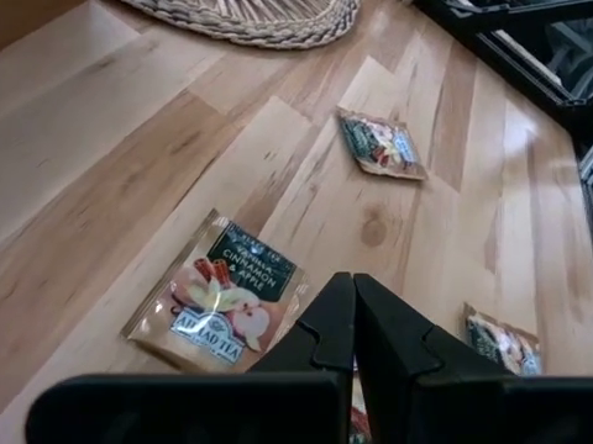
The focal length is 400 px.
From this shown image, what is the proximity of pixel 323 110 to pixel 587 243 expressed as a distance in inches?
12.89

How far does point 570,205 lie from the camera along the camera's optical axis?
43.9 centimetres

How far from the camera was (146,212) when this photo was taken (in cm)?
20.5

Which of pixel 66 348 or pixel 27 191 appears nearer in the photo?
pixel 66 348

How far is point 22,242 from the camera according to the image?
0.570 ft

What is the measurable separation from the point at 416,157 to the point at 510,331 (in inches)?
6.10

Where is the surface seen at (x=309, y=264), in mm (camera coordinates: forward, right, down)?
(233, 8, 25)

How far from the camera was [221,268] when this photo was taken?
0.202 meters

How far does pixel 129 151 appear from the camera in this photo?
21.9 cm

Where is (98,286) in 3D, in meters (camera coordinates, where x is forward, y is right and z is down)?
(0.177, -0.085, 0.028)

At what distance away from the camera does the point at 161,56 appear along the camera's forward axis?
10.44 inches

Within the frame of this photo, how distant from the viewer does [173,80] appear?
259mm

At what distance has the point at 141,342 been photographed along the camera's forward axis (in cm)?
17.3

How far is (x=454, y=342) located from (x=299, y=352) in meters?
0.026

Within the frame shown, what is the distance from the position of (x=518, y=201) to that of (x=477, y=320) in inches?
6.86

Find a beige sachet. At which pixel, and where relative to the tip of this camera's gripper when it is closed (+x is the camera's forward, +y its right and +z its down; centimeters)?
(220,296), offset (8.5, -5.3, 1.5)

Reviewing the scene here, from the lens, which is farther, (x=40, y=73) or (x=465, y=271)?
(x=465, y=271)

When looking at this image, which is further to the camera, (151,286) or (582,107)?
(582,107)
